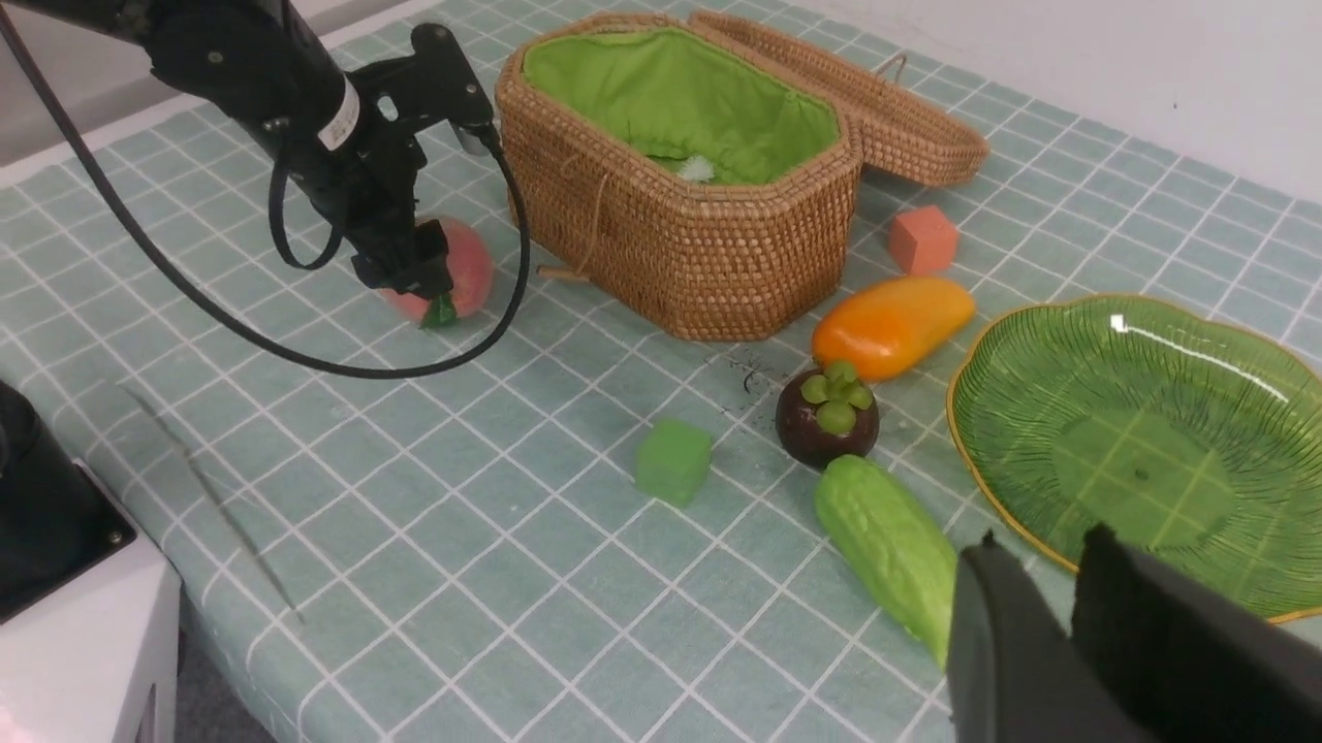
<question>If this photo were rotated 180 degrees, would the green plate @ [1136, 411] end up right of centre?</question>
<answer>no</answer>
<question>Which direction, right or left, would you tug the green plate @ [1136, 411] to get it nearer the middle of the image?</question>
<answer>left</answer>
